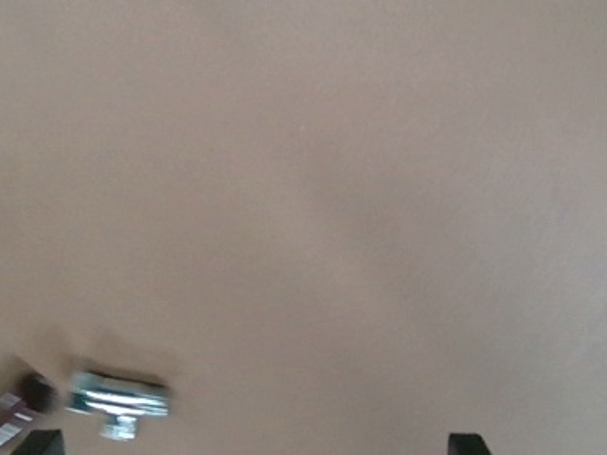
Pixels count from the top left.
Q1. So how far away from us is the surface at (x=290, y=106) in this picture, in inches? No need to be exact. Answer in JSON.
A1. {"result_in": 14}

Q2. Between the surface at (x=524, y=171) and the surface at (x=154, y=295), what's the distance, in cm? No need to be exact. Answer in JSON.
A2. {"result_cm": 23}

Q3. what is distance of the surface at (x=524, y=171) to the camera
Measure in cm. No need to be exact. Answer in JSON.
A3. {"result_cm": 36}

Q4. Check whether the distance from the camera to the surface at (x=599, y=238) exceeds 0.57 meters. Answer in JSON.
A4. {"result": false}

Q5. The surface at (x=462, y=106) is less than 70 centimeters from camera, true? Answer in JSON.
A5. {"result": true}

